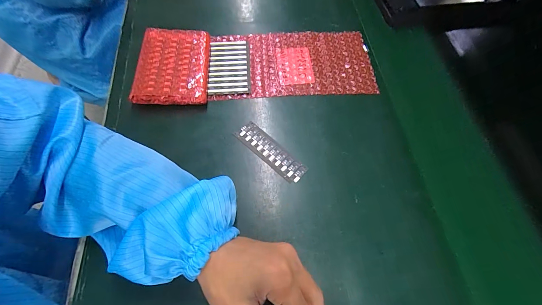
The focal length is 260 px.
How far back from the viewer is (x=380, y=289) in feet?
0.836

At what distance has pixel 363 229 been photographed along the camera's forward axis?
0.284 meters

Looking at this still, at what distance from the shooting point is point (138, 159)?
260mm

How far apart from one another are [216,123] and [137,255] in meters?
0.179

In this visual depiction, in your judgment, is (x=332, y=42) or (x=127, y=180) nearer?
(x=127, y=180)

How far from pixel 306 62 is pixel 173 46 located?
0.629 feet

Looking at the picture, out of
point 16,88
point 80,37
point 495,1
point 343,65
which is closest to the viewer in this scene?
point 16,88

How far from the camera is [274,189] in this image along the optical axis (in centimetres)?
30.2

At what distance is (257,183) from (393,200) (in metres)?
0.160

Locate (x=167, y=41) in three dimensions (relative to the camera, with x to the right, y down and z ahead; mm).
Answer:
(-148, -158, 369)

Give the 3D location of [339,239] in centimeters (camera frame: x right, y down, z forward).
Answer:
(7.4, 9.3, 27.9)

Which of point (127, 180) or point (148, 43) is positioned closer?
point (127, 180)

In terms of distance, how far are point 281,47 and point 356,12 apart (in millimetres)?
157

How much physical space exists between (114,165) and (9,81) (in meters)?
0.115

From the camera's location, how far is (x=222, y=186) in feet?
0.809

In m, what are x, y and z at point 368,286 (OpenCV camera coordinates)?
(0.096, 0.133, 0.257)

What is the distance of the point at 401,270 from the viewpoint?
26.4cm

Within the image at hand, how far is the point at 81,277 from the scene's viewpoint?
0.859ft

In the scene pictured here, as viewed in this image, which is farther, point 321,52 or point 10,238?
point 321,52

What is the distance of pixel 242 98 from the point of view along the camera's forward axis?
358mm

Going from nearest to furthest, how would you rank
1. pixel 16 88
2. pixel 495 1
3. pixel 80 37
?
pixel 16 88
pixel 495 1
pixel 80 37

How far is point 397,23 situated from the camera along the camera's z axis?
44.2 cm

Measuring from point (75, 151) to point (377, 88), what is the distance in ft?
1.213
